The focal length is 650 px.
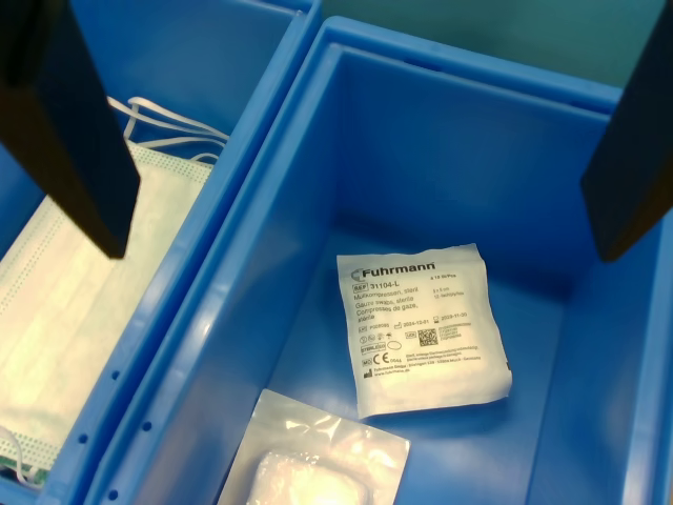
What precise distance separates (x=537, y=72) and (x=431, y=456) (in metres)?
0.176

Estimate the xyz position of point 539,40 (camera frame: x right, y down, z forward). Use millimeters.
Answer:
(95, -100, 312)

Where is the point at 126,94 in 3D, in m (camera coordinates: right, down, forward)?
(-0.116, -0.086, 0.358)

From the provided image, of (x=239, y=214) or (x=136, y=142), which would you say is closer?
(x=239, y=214)

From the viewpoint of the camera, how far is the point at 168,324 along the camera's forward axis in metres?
0.209

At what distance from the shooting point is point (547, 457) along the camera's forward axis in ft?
0.933

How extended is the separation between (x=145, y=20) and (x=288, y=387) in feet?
0.612

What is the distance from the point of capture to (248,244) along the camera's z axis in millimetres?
221

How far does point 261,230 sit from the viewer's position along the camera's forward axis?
0.226 metres

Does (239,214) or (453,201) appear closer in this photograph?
(239,214)

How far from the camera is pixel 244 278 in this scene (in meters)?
0.222

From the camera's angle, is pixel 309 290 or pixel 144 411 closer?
pixel 144 411

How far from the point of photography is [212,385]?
22.5 cm

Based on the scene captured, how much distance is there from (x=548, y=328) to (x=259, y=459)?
0.523 feet

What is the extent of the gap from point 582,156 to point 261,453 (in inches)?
7.43

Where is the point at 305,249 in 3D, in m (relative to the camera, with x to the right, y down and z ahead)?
(-0.016, -0.001, 0.307)

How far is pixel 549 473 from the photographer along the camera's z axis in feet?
0.892

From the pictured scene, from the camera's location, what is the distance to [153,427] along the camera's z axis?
192 mm

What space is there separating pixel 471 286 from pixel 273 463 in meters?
0.129

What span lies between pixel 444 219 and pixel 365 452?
0.122 m

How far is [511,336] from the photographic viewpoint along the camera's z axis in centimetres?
33.5

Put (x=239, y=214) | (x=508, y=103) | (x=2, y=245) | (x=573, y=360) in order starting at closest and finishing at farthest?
(x=239, y=214) → (x=508, y=103) → (x=573, y=360) → (x=2, y=245)

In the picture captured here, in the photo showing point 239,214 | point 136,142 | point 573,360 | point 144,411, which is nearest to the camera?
point 144,411
